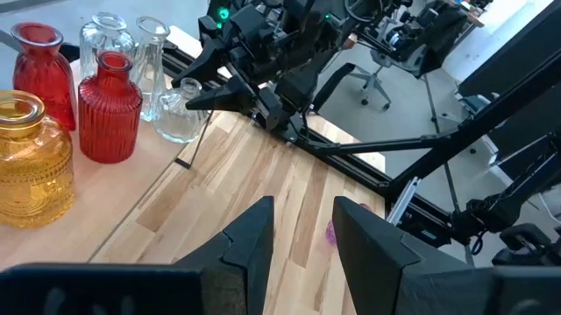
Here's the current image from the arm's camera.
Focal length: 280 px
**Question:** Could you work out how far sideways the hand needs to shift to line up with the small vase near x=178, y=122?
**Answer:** Left: 0.16 metres.

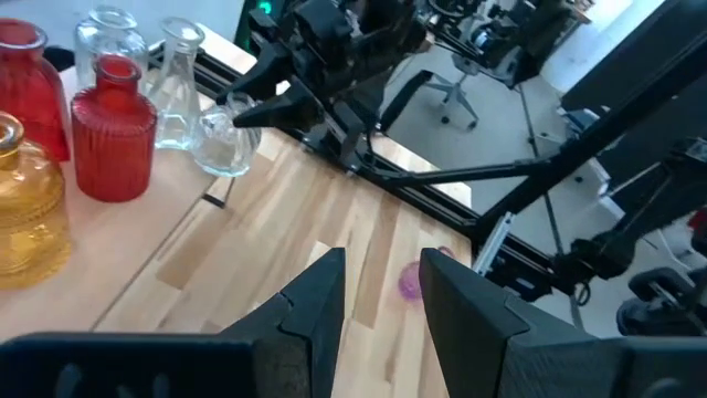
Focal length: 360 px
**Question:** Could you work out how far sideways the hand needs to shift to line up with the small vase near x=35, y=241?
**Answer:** Left: 0.22 metres.

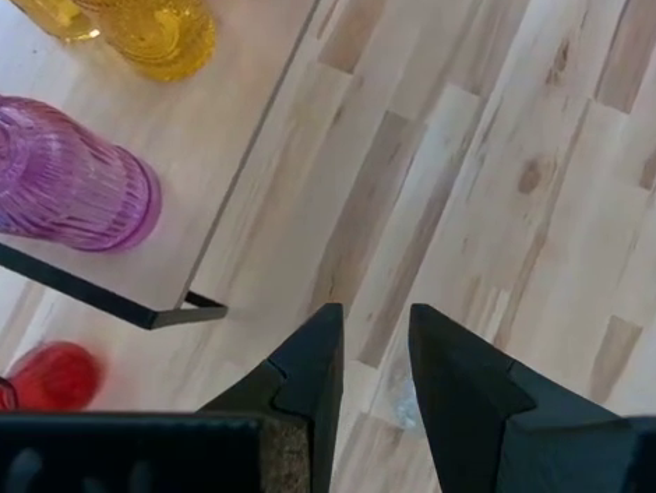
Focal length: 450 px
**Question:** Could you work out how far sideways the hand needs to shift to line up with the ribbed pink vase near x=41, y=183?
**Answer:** Left: 0.13 metres.

